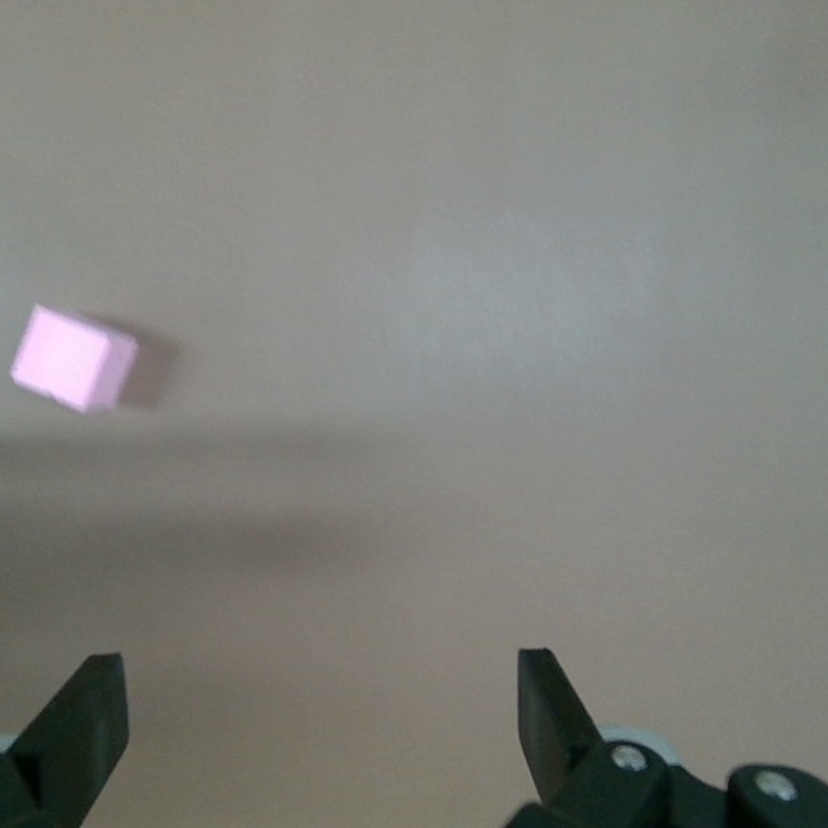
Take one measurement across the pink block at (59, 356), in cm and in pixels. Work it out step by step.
Physical size ≈ 8.2 cm
Opposite edges: (21, 342), (124, 381)
Size in the image = √((124 − 21)² + (381 − 342)²) = 110 px
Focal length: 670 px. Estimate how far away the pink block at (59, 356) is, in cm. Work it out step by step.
Distance = focal length × physical size ÷ size in the image = 670 × 8.2 ÷ 110 = 49.9 cm
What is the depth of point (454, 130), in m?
0.539
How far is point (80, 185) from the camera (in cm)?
55.7
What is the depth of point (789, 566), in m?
0.561
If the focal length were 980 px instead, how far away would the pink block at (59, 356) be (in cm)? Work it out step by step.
Distance = focal length × physical size ÷ size in the image = 980 × 8.2 ÷ 110 = 73.1 cm
